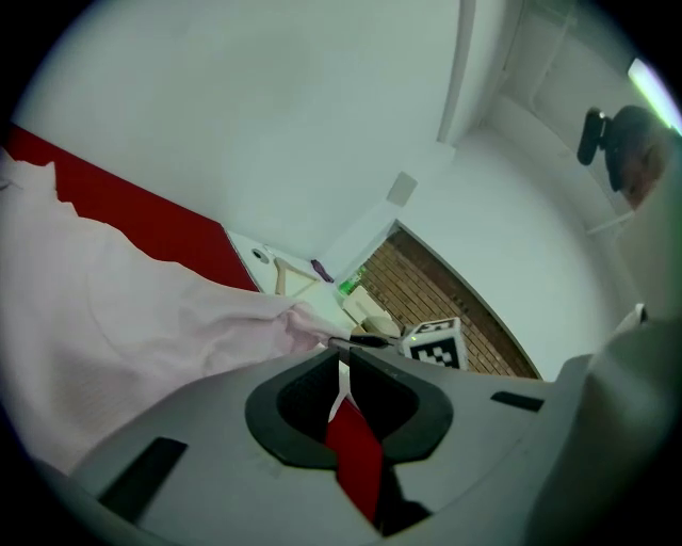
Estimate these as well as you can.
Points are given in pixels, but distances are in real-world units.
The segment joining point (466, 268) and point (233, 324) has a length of one hundred twenty-seven centimetres.
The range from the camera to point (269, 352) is twenty-one centimetres.
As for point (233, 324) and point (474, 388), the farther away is point (233, 324).
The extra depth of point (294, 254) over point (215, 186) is forty-nine centimetres.
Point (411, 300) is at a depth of one hundred sixteen centimetres.
